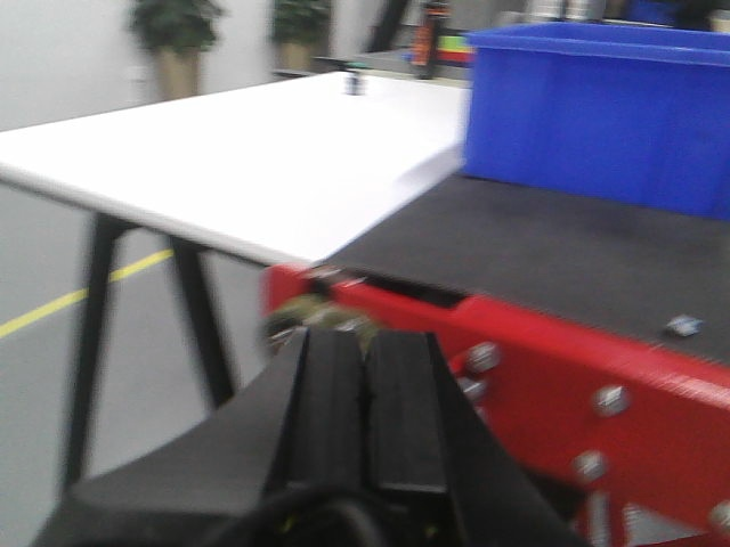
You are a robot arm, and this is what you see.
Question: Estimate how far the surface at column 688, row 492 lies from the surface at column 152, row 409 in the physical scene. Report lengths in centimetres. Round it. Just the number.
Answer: 139

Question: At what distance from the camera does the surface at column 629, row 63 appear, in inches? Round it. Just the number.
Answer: 23

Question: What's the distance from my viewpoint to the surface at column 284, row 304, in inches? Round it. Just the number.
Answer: 18

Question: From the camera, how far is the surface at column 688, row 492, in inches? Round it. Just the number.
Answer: 14

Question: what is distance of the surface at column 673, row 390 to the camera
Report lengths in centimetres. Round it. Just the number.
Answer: 35

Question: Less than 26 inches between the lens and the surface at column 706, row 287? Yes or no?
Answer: yes

